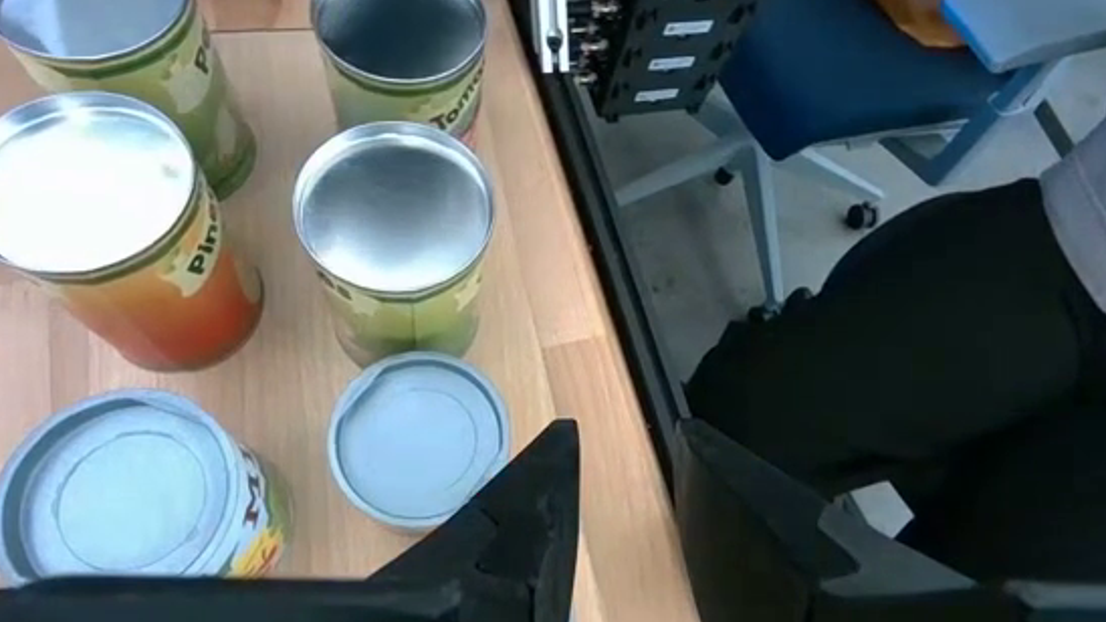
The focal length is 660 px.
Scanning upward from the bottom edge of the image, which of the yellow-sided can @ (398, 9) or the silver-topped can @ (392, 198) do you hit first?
the silver-topped can

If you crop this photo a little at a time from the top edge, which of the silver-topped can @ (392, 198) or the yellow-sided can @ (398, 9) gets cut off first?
the yellow-sided can

